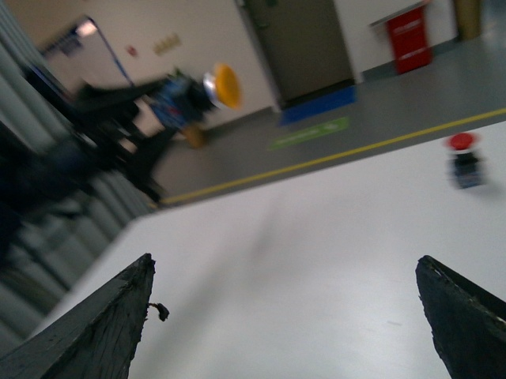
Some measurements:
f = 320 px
How much more must the gripper move forward for its fingers to be level with the red switch near (466,158)?
Answer: around 32.3 centimetres
Check: the red switch near (466,158) lies to the left of the end effector? Reply YES or NO.
Answer: NO
